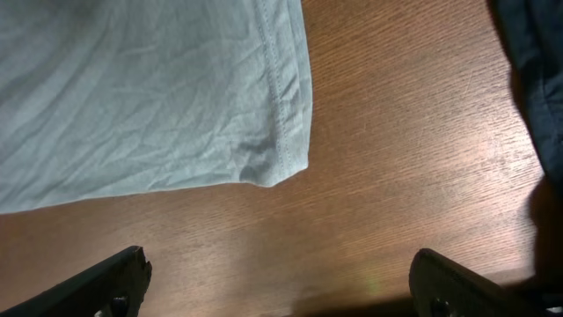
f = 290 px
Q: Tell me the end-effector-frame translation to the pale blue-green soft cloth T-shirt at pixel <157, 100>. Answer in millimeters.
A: Left by 97 mm / up by 19 mm / forward by 151 mm.
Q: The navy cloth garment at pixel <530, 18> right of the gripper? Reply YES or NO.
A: YES.
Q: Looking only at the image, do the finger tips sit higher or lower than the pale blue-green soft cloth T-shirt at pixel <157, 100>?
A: Lower.
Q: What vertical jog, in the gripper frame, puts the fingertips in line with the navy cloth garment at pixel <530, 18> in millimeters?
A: Up by 76 mm.
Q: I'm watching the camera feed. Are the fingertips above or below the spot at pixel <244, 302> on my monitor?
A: Above.
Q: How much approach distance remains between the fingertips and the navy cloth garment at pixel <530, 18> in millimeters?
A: 103 mm.
